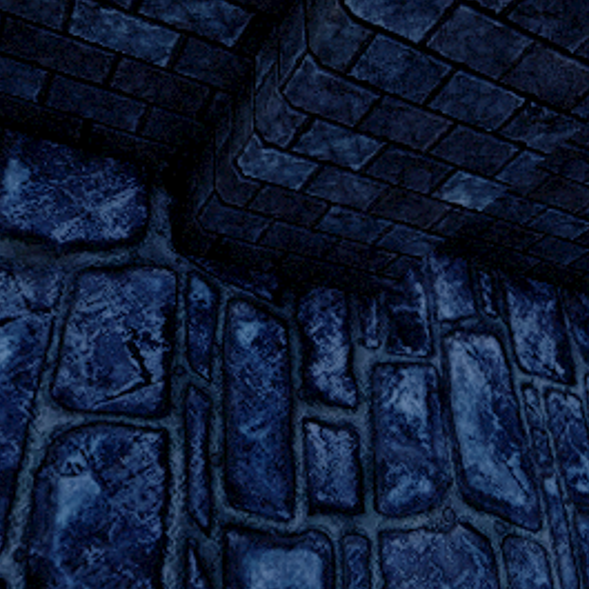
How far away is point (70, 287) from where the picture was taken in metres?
2.66

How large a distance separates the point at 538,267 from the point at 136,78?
7.87 ft

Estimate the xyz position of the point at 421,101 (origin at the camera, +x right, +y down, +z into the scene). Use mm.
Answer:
(406, -612, 2252)

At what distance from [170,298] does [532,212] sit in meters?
1.81

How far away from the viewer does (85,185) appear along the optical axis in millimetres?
2898

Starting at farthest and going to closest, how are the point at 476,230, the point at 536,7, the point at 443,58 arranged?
the point at 476,230, the point at 443,58, the point at 536,7

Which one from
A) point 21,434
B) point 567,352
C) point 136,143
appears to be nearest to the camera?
point 21,434

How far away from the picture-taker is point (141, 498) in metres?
2.42

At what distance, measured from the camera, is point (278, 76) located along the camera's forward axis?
231cm

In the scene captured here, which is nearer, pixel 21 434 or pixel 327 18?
pixel 327 18

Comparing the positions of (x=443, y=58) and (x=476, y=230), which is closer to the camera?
(x=443, y=58)

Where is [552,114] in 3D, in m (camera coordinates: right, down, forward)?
(0.85, -0.59, 2.32)

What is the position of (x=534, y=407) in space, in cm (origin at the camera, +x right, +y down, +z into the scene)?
(121, 57, 353)

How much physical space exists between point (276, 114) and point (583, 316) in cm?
257

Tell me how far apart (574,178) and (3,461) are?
2.63m

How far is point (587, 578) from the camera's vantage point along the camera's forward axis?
10.4 ft

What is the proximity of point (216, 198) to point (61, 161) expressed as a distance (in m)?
0.69

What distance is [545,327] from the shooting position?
12.7 feet

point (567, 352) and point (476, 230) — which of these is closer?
point (476, 230)

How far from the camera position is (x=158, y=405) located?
2.61m

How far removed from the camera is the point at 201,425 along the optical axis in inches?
104

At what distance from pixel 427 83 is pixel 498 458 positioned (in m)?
1.86

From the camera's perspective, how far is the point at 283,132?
7.74 ft
